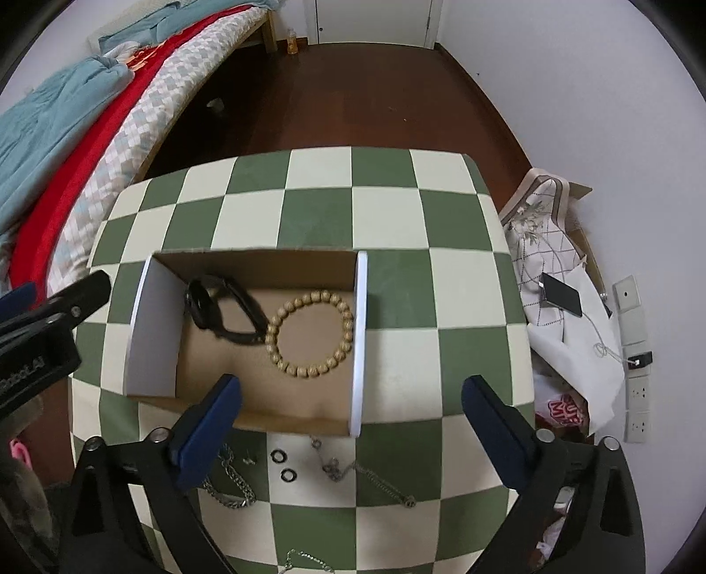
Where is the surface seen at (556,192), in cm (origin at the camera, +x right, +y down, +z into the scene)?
(49.9, -26.2, 48.6)

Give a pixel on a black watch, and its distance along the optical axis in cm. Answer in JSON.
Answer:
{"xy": [221, 309], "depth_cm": 23.6}

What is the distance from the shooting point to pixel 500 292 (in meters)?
0.246

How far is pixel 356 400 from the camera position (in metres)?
0.149

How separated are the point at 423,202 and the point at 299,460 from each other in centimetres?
28.2

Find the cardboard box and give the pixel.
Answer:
(247,410)

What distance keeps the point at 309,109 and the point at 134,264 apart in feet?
3.548

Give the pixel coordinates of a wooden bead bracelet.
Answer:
(309,331)

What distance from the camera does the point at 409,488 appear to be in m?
0.190

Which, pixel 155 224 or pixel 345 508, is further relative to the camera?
pixel 155 224

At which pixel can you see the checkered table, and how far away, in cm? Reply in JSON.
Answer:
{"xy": [396, 212], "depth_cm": 27.2}

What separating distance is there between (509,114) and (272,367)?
1.323 meters

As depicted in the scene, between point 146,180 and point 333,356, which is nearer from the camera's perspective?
point 333,356

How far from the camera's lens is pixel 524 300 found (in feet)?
1.784

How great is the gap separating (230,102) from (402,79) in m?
0.923

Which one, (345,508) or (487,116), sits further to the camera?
(487,116)

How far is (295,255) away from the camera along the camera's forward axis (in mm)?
187

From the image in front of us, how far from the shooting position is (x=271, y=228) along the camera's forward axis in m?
0.265

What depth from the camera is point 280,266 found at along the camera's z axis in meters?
0.202

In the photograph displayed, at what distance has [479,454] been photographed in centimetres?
19.8

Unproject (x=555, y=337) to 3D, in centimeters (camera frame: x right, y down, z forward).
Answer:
(44.3, 8.1, 46.4)
